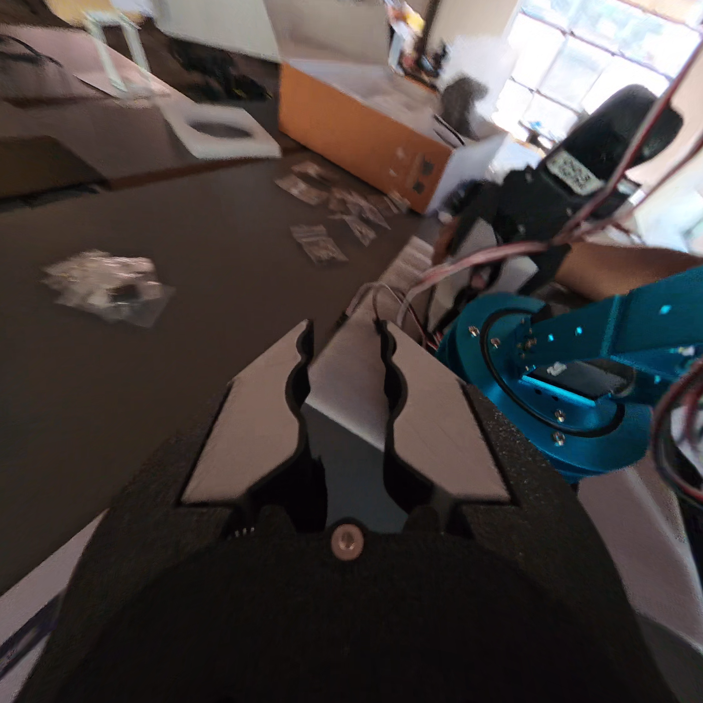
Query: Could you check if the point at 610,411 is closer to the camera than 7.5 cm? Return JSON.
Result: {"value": false}
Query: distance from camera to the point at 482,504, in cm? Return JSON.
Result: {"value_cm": 6.2}
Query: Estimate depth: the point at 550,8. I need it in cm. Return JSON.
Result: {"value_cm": 410.4}
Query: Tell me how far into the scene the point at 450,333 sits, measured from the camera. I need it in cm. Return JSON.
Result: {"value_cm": 18.6}
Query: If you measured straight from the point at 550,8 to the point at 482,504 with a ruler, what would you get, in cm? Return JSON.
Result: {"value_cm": 685.2}
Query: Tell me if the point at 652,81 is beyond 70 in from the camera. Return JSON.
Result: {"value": true}
